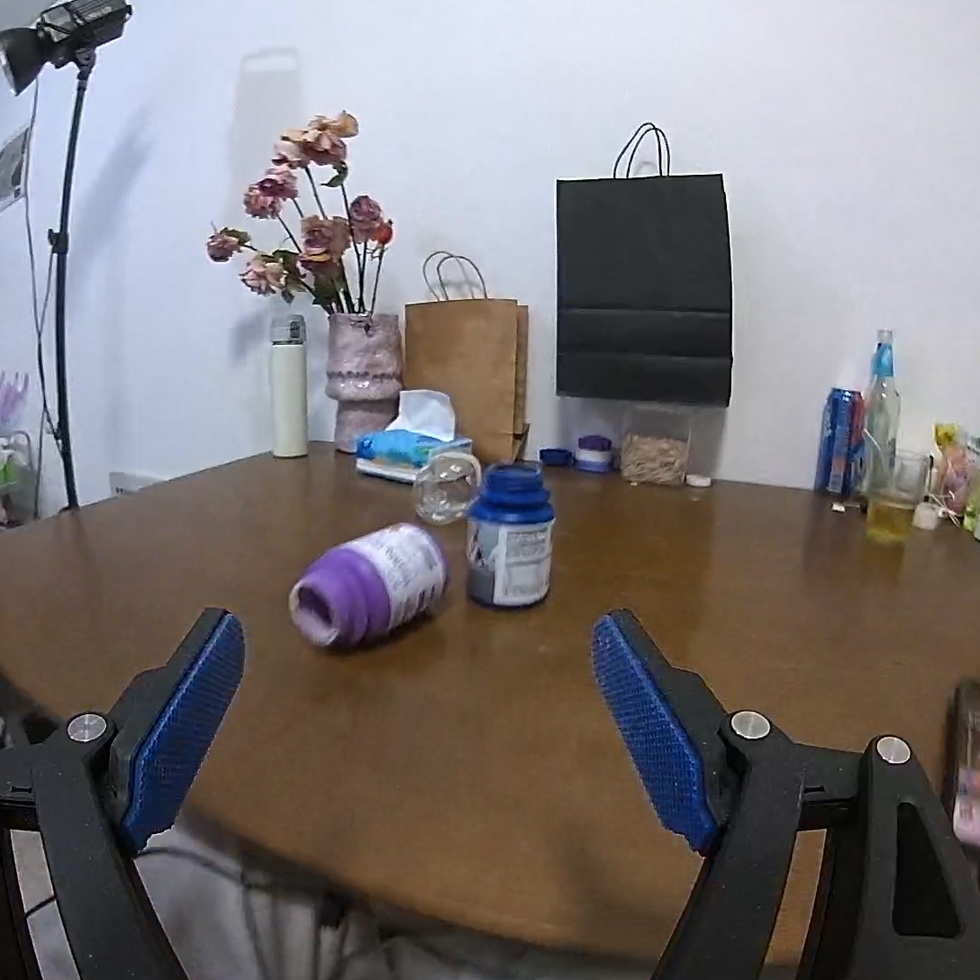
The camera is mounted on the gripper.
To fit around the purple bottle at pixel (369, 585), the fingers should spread 61 mm.
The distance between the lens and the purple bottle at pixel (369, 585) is 321 mm.
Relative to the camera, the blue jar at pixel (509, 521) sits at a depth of 377 mm.
